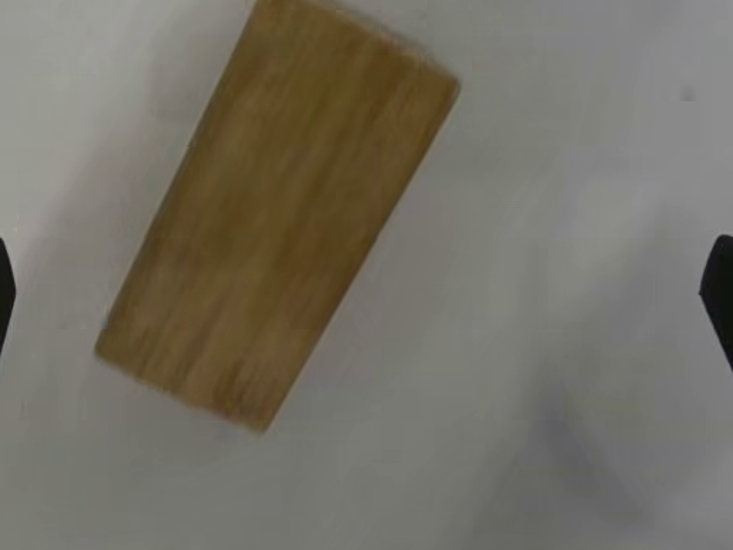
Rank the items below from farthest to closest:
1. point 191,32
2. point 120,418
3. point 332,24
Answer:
point 120,418 → point 191,32 → point 332,24

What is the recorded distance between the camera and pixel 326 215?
0.126 meters

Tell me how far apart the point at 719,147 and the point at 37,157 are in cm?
11.3

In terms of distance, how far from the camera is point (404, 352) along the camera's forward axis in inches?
6.57

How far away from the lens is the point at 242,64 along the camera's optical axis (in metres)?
0.119

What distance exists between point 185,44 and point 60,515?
3.74 inches

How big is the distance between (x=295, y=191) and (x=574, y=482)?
0.088 meters

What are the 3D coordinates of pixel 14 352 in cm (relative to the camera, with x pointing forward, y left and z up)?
(16.5, 6.5, -1.4)

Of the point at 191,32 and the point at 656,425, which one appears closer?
the point at 191,32

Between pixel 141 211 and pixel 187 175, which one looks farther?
pixel 141 211

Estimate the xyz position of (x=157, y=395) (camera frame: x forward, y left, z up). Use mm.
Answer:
(168, 39, -22)

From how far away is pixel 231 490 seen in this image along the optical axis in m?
0.176

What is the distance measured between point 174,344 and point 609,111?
79mm

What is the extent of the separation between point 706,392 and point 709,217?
0.034 m

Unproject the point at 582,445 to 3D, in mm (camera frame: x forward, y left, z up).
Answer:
(175, -40, -32)

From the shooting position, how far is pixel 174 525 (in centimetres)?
17.8

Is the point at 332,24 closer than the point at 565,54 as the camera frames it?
Yes

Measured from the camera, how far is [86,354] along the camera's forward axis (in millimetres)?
165

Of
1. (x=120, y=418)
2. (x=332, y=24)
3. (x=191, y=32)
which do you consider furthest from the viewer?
(x=120, y=418)

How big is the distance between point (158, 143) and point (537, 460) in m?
0.091

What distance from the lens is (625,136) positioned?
15.5 centimetres

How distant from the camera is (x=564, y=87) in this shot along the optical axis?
0.151 m

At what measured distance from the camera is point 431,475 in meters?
0.176
